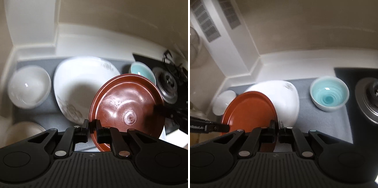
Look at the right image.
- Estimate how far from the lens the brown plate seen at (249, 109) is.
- Estimated at 18.5cm.
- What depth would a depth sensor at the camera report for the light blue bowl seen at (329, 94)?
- It's about 33.6cm away.
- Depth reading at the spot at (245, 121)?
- Its depth is about 18.1cm.
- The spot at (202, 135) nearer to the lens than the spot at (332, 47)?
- yes
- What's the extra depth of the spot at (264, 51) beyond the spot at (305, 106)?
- Estimated 17.7cm.
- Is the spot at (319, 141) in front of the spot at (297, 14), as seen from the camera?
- yes
